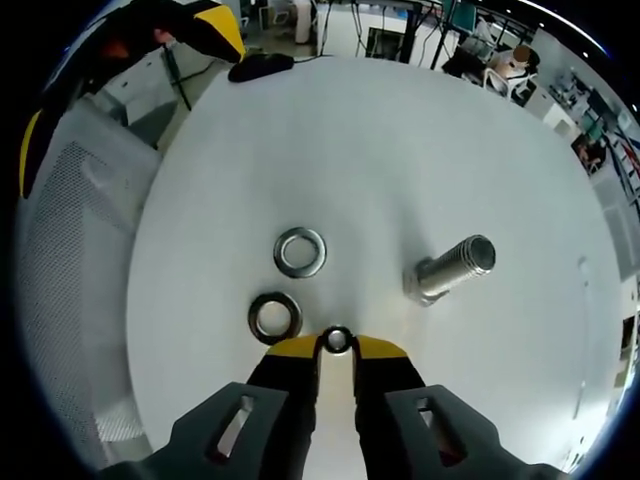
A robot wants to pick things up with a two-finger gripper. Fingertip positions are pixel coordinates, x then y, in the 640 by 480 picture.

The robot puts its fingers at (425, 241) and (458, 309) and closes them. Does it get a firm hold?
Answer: Yes

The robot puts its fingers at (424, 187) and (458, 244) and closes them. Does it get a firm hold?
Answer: No

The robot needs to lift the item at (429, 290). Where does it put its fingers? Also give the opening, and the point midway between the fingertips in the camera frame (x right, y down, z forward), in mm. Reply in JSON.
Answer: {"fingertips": [[428, 224], [471, 316]], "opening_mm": 58, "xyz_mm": [67, 14, 102]}

